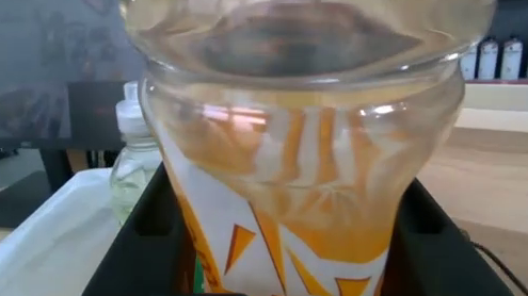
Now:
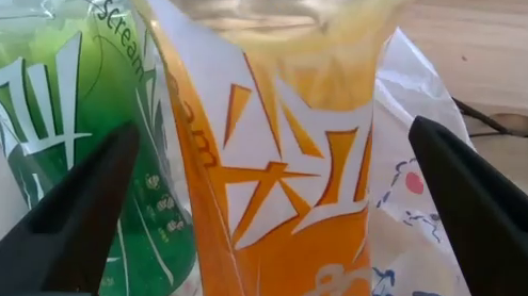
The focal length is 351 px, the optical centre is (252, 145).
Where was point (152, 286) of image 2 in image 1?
out of view
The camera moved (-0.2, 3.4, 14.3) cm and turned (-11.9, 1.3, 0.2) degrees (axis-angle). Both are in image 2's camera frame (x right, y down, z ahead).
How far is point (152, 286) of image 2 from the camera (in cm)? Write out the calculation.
Match in image 1: out of view, so can't triangulate
Depth by eye ≈ 15.4 cm
